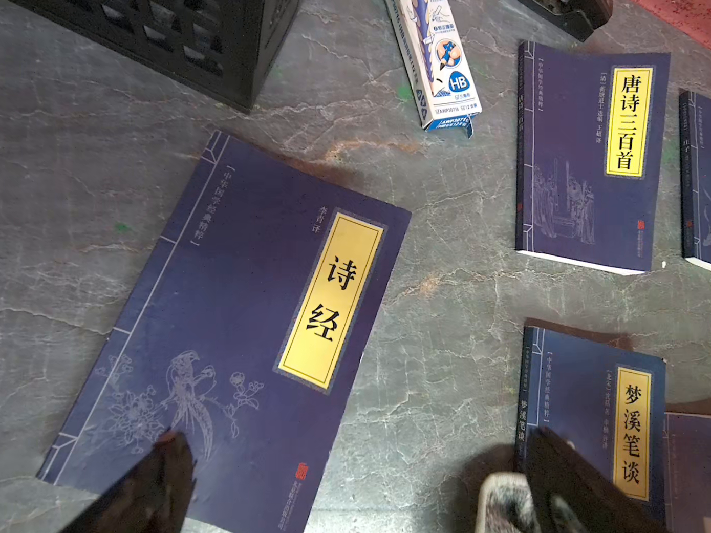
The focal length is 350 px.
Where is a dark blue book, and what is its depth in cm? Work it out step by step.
Position in the image: (228, 361)
Edge pixels: (126, 304), (353, 381)
Size in the image = sqrt((353 - 126)^2 + (381 - 304)^2) = 240 px
Physical size: about 12.7 cm
Distance from the camera = focal length * physical size / size in the image = 350 * 12.7 / 240 = 18.5 cm
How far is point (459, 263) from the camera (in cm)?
26.7
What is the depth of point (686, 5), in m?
0.417
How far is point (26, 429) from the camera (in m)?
0.169
